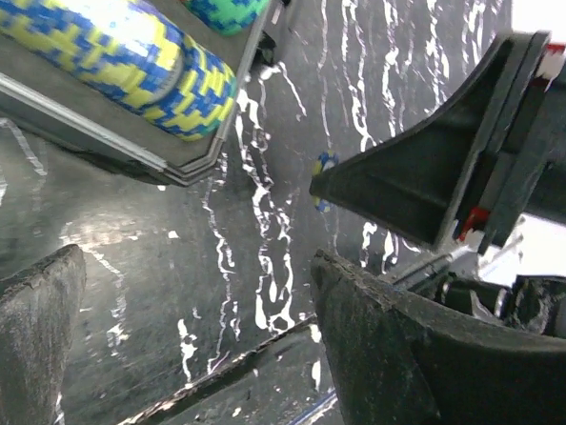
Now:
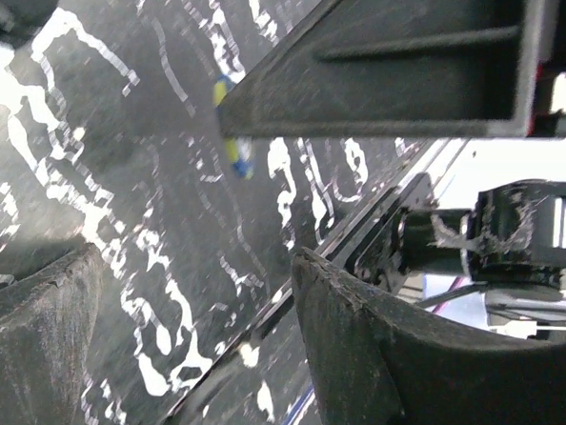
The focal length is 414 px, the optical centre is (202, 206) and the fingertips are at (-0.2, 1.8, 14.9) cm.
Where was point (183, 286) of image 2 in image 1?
[293, 260]
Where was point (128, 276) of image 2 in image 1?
[266, 239]
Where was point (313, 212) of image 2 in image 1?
[384, 247]
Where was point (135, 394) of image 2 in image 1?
[248, 319]
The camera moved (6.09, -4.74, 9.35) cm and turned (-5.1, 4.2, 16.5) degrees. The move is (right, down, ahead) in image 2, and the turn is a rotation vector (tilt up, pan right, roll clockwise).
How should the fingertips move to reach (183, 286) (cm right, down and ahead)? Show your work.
In image 1: (293, 260)
Lens distortion: small
Without the rotation = (293, 260) rotated by (5.1, -4.2, -16.5) degrees = (268, 200)
Shift in y = 200 − 286 = -86 px
Pixels from centre = 200 − 206 = -6 px
Depth = (focal length × move down − pixels from centre × move ahead) ÷ shift = (414 × (-4.74) − (-6) × 9.35) ÷ (-86) = (-1962.36 − (-56.1)) ÷ (-86) = -1906.26 ÷ (-86) = 22.2 cm
Right of the camera = (x − centre x) × depth ÷ focal length = (183 − 202) × 22.2 ÷ 414 = -1.0 cm
Down from the camera = (y − centre y) × depth ÷ focal length = (286 − 206) × 22.2 ÷ 414 = 4.3 cm
Offset = (right, down, depth) − fingertips = (-1.0, 4.3, 22.2) − (-0.2, 1.8, 14.9) = (-0.8, 2.5, 7.3) cm
Between the fingers? no
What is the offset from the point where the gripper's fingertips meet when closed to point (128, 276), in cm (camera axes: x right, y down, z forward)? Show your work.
In image 1: (266, 239)
Lens distortion: small
Without the rotation = (266, 239) rotated by (5.1, -4.2, -16.5) degrees = (237, 187)
Shift in x = 237 − 128 = 109 px
Pixels from centre = 237 − 202 = 35 px
Depth = (focal length × move right − pixels from centre × move ahead) ÷ shift = (414 × 6.09 − 35 × 9.35) ÷ 109 = (2521.26 − 327.25) ÷ 109 = 2194.01 ÷ 109 = 20.1 cm
Right of the camera = (x − centre x) × depth ÷ focal length = (128 − 202) × 20.1 ÷ 414 = -3.6 cm
Down from the camera = (y − centre y) × depth ÷ focal length = (276 − 206) × 20.1 ÷ 414 = 3.4 cm
Offset = (right, down, depth) − fingertips = (-3.6, 3.4, 20.1) − (-0.2, 1.8, 14.9) = (-3.4, 1.6, 5.2) cm
Between the fingers? no
